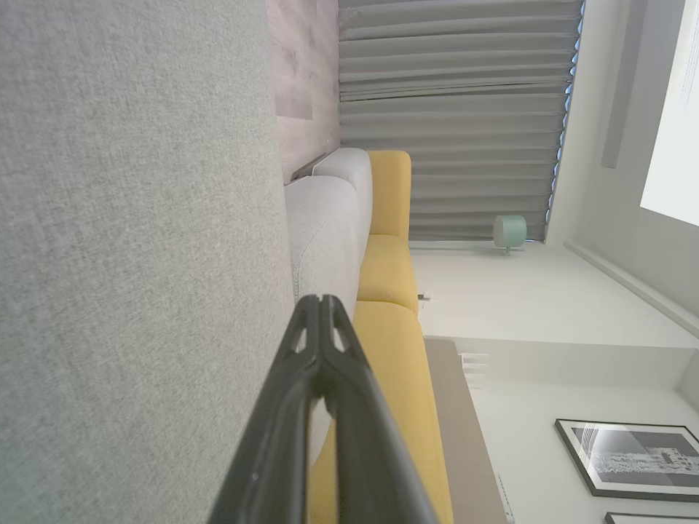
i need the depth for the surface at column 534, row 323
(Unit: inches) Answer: About 86.6 in
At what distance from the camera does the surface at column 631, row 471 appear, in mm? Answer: About 1517 mm
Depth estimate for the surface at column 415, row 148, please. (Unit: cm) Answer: About 345.4 cm
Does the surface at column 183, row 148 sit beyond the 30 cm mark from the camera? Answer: Nope
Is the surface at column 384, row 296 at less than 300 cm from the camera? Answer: Yep
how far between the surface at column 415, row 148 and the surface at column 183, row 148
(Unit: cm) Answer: About 349.4 cm
